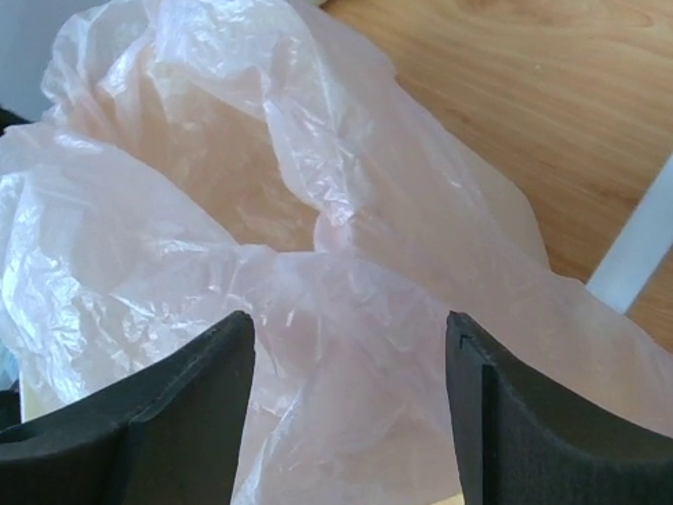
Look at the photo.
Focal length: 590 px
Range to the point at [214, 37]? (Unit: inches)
9.2 in.
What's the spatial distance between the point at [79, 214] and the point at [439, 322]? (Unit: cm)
12.7 cm.
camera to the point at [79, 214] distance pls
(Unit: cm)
20.7 cm.
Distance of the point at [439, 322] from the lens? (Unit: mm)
179 mm.
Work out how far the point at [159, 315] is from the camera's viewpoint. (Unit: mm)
183 mm.
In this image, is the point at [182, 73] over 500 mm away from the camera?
No.
